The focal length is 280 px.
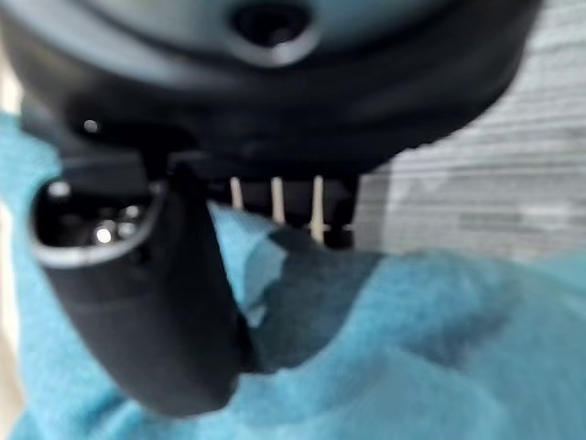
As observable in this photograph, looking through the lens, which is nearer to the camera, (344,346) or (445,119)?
(445,119)

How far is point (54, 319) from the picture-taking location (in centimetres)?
10.7

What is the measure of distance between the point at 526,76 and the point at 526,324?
0.382 m

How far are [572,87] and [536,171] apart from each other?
0.338 feet

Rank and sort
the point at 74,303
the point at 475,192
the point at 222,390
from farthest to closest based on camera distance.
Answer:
1. the point at 475,192
2. the point at 222,390
3. the point at 74,303

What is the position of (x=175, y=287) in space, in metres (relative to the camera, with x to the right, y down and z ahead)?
(-0.029, 0.015, 0.070)

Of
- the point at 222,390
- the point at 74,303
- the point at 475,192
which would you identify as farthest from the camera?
the point at 475,192

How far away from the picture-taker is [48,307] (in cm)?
10.7

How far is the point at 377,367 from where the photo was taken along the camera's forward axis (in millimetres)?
112

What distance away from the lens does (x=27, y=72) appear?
50mm

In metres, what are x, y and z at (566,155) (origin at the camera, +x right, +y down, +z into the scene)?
(0.328, -0.089, 0.328)

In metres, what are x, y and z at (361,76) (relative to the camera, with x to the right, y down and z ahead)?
(0.013, -0.029, 0.052)

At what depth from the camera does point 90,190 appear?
64 millimetres

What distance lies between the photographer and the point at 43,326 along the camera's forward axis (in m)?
0.108

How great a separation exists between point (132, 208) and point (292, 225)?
73mm

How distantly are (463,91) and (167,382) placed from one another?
0.358 ft

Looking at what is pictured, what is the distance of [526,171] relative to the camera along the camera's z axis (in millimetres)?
351

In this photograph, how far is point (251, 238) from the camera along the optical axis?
11.7 cm

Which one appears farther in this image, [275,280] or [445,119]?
[275,280]

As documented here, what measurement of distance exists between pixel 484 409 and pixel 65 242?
15.0 cm

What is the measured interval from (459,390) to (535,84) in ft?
1.354

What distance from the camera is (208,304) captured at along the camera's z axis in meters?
0.081

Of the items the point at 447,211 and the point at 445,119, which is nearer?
the point at 445,119
